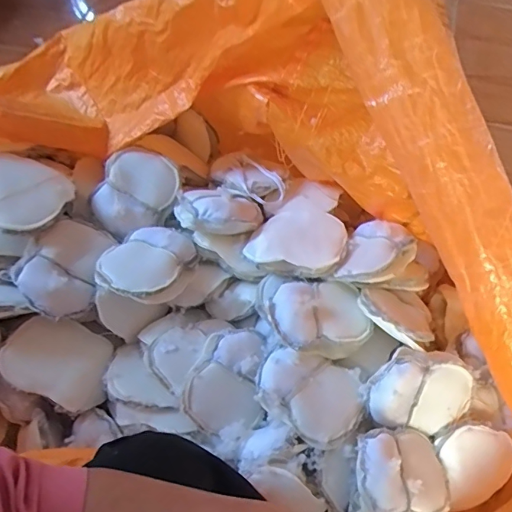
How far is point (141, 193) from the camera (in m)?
0.864
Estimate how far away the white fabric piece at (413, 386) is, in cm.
77.2
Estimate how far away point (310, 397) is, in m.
0.716
